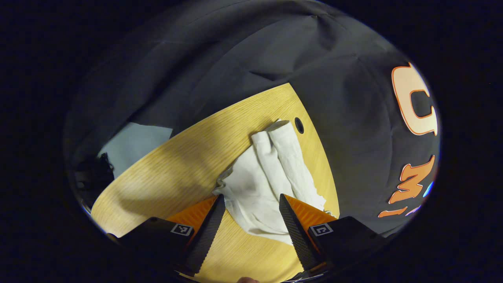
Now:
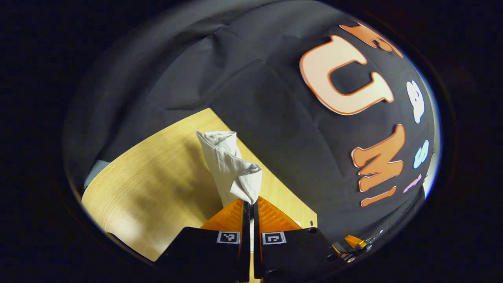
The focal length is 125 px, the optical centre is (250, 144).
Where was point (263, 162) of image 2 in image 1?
[326, 152]
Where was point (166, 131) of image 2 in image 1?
[254, 98]
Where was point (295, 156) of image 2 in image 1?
[358, 156]
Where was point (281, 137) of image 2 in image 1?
[356, 135]
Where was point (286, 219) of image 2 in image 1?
on the gripper
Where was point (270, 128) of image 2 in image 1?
[350, 123]
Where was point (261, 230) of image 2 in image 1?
on the gripper
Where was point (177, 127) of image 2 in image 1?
[265, 97]
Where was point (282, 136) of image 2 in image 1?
[357, 134]
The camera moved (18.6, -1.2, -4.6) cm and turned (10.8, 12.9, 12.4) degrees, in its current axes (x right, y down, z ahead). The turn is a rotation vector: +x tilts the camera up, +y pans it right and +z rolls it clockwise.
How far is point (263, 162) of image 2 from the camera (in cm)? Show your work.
Same point in image 1: (326, 152)
Lens distortion: too large to triangulate
Estimated depth ≈ 60.1 cm
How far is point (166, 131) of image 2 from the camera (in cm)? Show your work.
Same point in image 1: (254, 98)
Lens distortion: too large to triangulate
Estimated depth ≈ 32.0 cm
